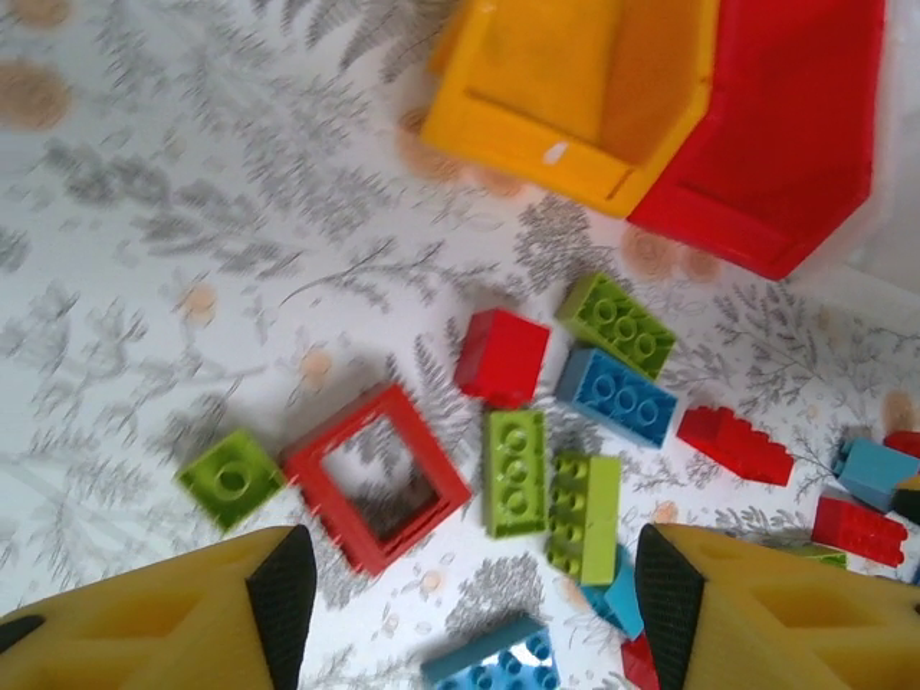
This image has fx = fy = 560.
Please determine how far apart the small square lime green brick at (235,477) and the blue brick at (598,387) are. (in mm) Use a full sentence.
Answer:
The direct distance between the small square lime green brick at (235,477) and the blue brick at (598,387) works out to 187 mm.
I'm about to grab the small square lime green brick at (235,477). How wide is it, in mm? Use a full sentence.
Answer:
The width across the small square lime green brick at (235,477) works out to 31 mm.
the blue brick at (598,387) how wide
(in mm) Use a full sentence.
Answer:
The true width of the blue brick at (598,387) is 34 mm.
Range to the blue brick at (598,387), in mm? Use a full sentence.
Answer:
The estimated depth of the blue brick at (598,387) from the camera is 306 mm.
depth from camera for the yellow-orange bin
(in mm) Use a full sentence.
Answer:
Along the camera's viewing axis, the yellow-orange bin is 326 mm out.
